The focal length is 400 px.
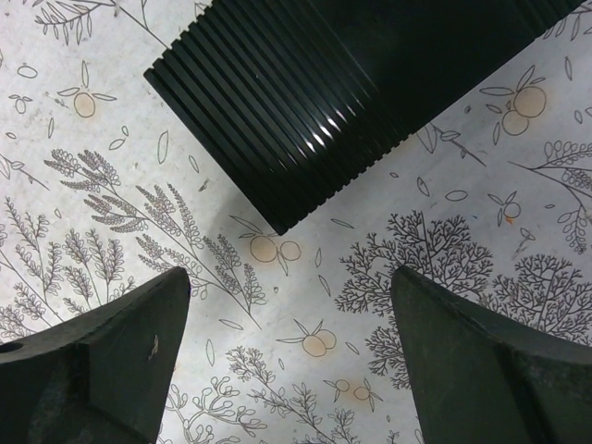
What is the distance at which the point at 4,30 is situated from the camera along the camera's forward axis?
15.0 centimetres

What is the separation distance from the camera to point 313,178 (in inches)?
4.84

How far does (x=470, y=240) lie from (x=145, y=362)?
0.117 meters

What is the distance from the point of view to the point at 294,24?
111 mm

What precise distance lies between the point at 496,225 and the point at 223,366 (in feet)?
0.422

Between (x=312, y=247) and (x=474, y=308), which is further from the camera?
(x=312, y=247)

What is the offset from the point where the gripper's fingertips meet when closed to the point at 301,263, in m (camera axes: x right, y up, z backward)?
(0.005, 0.004, -0.011)

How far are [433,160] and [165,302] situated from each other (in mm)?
102

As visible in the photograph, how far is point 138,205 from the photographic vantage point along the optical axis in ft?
0.536

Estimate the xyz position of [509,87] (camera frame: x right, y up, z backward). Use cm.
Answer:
(7.0, 4.4, -13.2)

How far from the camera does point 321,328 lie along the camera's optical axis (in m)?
0.167

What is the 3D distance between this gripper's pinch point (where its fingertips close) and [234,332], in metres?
0.045

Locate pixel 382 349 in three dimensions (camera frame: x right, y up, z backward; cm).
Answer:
(3.6, -5.3, -16.6)

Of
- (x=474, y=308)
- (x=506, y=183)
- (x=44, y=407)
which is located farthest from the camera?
(x=506, y=183)

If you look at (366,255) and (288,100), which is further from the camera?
(366,255)

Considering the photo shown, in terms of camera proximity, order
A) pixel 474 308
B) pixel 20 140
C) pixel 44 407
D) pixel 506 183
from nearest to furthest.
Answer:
pixel 44 407, pixel 474 308, pixel 506 183, pixel 20 140

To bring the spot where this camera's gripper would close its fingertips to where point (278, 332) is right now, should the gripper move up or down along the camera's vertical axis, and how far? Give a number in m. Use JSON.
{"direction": "down", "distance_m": 0.027}

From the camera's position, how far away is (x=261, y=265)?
0.163m

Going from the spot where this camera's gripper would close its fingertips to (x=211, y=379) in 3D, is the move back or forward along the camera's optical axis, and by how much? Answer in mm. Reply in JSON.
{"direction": "forward", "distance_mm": 34}

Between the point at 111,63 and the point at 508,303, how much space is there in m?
0.175

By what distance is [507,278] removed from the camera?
150 millimetres

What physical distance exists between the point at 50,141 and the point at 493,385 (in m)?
0.174

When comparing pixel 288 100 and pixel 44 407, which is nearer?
pixel 44 407

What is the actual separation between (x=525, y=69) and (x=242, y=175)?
97 mm

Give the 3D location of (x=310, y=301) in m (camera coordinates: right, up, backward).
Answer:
(0.006, -0.033, -0.164)

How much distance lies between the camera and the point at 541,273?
148 millimetres

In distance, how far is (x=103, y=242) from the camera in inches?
6.73
